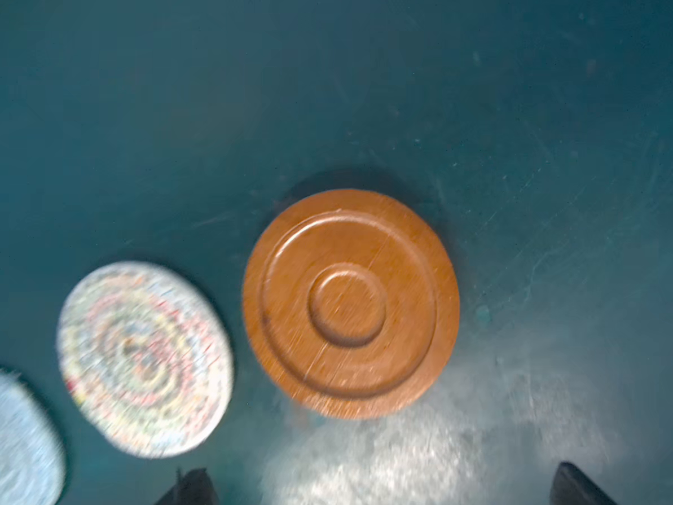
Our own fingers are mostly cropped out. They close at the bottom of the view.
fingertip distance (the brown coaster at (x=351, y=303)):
105 mm
